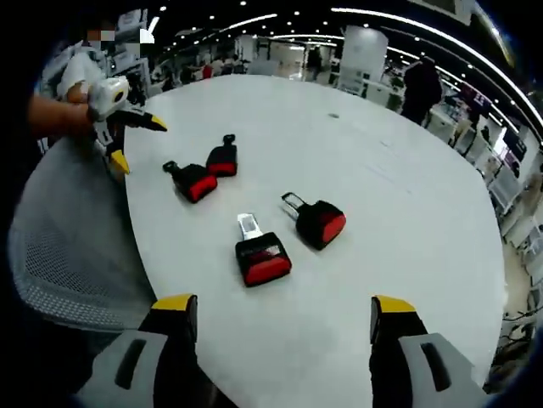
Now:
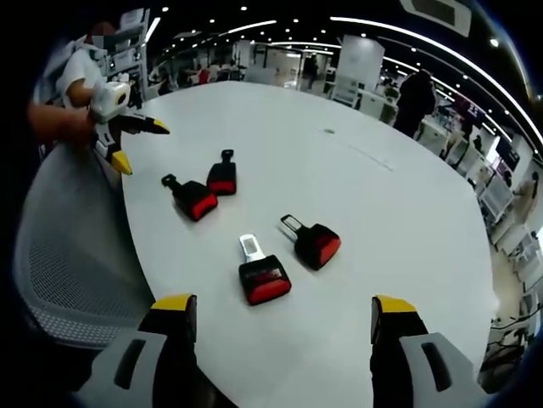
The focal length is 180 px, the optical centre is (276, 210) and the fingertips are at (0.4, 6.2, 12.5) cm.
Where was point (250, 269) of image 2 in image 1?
[247, 247]
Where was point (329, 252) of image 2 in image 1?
[333, 229]
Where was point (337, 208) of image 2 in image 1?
[341, 188]
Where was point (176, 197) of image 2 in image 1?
[176, 181]
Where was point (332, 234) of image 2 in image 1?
[336, 210]
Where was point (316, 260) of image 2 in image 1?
[319, 238]
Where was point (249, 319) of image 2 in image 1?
[246, 301]
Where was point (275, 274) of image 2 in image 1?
[273, 252]
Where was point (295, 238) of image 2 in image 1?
[297, 216]
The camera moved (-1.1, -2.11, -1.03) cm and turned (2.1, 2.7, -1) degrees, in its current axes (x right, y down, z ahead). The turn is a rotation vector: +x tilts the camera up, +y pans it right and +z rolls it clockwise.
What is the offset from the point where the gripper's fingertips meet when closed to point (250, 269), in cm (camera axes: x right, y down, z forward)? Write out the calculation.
Same point in image 1: (247, 247)
Lens distortion: too large to triangulate
Estimated depth ≈ 19.2 cm
Right of the camera ≈ -2.9 cm
Down from the camera ≈ 6.5 cm
Offset = (right, down, depth) - fingertips = (-2.9, 6.5, 19.2) - (0.4, 6.2, 12.5) = (-3.3, 0.3, 6.7) cm
Between the fingers? no
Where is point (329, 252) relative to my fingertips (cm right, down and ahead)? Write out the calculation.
Same point in image 1: (333, 229)
Lens distortion: small
Corrected for the turn = (333, 229) rotated by (-2.1, -2.7, 1) degrees = (324, 236)
Parallax in y = 236 - 252 = -16 px
Pixels from centre = 236 - 210 = 26 px
Depth = (focal length * move down - pixels from centre * move ahead) / parallax = (180 * (-2.11) - 26 * (-1.03)) / (-16) = (-379.8 - (-26.78)) / (-16) = -353.02 / (-16) = 22.1 cm
Right of the camera ≈ 6.9 cm
Down from the camera ≈ 5.4 cm
Offset = (right, down, depth) - fingertips = (6.9, 5.4, 22.1) - (0.4, 6.2, 12.5) = (6.5, -0.8, 9.6) cm
Between the fingers? no
